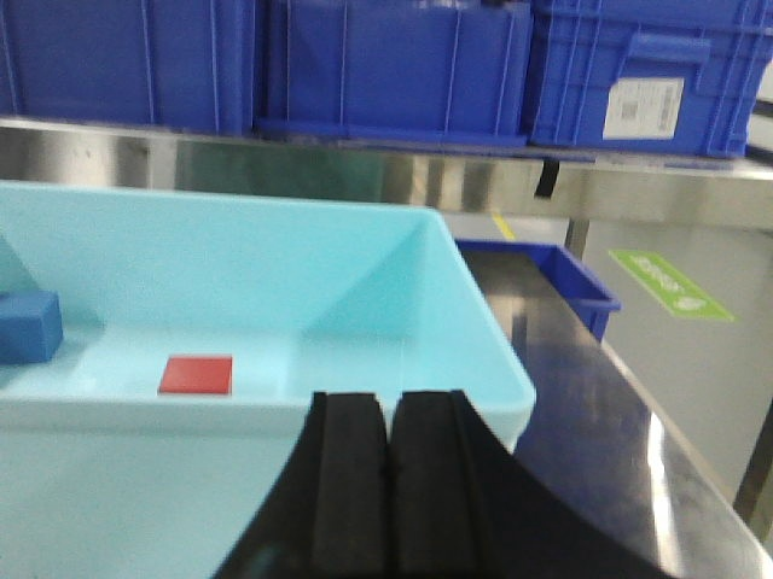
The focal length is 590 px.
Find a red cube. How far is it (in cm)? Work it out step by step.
Pixel: (196, 373)
Edges: (163, 375), (232, 375)
Apparent span = 232 − 163 = 69 px
True span ≈ 3.6 cm
Depth = focal length × true span ÷ apparent span = 590 × 3.6 ÷ 69 = 30.8 cm
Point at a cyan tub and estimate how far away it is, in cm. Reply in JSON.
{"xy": [242, 259], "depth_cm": 42.6}
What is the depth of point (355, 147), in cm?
63.1
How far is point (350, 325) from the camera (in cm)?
45.2
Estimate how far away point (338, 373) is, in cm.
40.6
